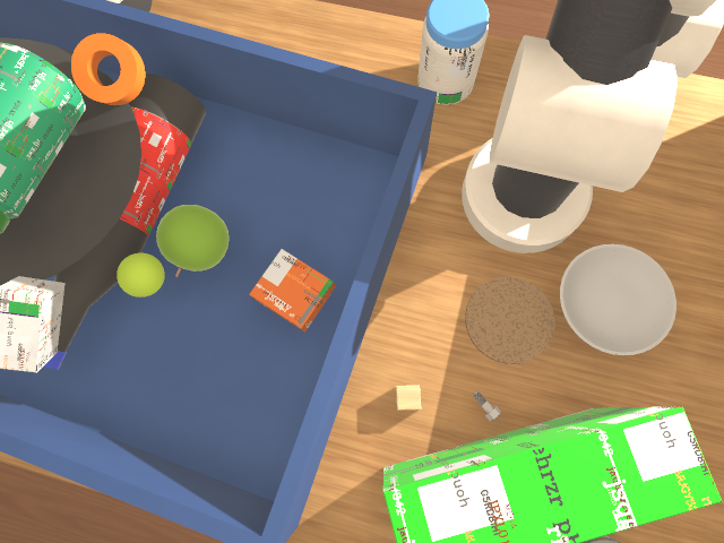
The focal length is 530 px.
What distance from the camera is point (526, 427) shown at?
0.507 meters

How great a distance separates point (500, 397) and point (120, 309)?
398 mm

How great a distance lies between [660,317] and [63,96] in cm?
58.8

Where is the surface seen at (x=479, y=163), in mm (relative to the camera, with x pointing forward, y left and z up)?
(543, -120, 111)

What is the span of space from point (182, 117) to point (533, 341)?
0.420m

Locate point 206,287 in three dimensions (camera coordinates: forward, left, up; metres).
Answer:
(0.555, 0.163, -0.017)

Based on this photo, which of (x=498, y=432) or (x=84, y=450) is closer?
(x=84, y=450)

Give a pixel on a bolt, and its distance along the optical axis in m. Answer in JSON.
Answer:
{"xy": [487, 406], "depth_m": 0.506}

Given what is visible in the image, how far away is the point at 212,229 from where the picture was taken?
0.510 m

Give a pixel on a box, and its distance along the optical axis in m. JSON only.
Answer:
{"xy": [553, 481], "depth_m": 0.350}

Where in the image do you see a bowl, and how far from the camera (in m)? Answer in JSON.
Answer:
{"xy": [618, 299], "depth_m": 0.532}

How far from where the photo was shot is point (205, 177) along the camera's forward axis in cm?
58.8

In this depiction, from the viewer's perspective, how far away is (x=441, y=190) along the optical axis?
22.62 inches

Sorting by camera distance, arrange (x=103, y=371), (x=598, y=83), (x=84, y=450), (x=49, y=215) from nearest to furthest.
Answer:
(x=598, y=83)
(x=84, y=450)
(x=49, y=215)
(x=103, y=371)

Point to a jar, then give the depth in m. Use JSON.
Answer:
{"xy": [453, 48], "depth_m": 0.505}

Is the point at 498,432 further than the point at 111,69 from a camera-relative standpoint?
No

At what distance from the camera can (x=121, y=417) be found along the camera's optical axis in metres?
0.525

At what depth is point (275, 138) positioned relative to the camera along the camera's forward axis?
1.955 ft

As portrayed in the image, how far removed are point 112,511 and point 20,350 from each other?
43.66 inches

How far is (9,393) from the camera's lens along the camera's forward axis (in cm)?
53.6

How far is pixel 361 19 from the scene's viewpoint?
634mm
